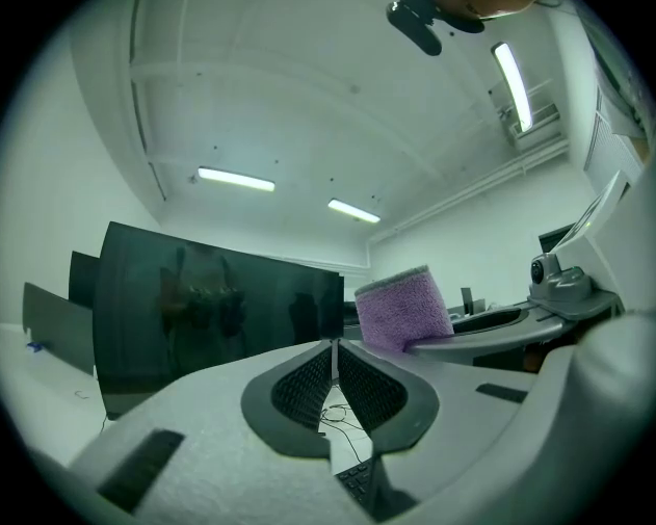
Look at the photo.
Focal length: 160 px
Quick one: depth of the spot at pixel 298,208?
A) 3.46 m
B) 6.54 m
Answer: A) 3.46 m
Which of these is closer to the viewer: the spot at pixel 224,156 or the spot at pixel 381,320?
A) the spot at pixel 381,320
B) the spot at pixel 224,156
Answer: A) the spot at pixel 381,320
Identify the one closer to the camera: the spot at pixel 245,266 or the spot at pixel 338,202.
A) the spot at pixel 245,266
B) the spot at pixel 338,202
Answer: A) the spot at pixel 245,266
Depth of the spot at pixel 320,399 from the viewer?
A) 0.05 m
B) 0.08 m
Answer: B) 0.08 m
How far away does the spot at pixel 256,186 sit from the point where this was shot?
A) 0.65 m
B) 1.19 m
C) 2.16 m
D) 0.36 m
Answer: C) 2.16 m
